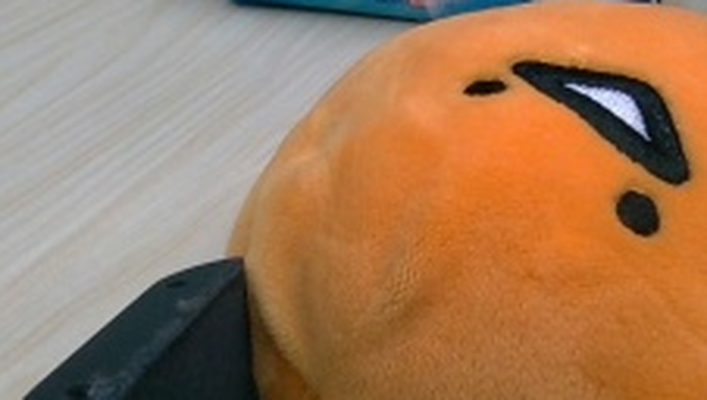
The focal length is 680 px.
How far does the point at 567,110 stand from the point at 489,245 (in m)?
0.021

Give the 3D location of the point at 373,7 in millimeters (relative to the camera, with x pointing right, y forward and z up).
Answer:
(11, 325, 89)

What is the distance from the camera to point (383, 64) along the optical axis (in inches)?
4.04

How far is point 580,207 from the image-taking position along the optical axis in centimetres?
7.6

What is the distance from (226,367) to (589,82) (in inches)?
2.30

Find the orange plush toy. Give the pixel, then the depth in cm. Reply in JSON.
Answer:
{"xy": [549, 329], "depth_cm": 7.2}

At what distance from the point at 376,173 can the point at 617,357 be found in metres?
0.037

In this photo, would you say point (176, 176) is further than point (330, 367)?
Yes

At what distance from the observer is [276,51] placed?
0.311 meters

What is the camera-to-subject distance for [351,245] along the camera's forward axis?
0.085 metres

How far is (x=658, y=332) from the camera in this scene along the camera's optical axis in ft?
0.233

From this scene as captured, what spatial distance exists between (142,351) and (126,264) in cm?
15.3

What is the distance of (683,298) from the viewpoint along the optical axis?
2.85 inches

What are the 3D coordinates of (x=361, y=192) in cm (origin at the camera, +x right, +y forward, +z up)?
(0.1, 8.8, 0.1)

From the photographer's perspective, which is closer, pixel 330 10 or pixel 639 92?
pixel 639 92

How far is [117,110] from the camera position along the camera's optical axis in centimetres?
28.1

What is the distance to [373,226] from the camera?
0.084m

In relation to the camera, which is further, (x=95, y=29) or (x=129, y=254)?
(x=95, y=29)
